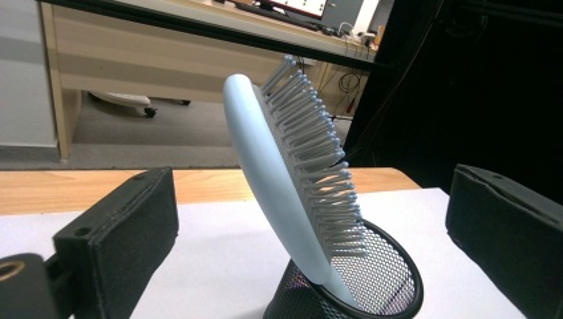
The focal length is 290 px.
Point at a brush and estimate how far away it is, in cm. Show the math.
Position in the image: (286, 142)
Opposite edges: (260, 203), (347, 171)
Size in pixels = √((347 - 260)² + (203 - 171)²) = 93 px
Physical size ≈ 3.6 cm
Depth = focal length × physical size / size in pixels = 290 × 3.6 / 93 = 11.2 cm
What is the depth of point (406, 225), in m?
0.42
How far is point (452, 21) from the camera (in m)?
1.22
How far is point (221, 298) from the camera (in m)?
0.24
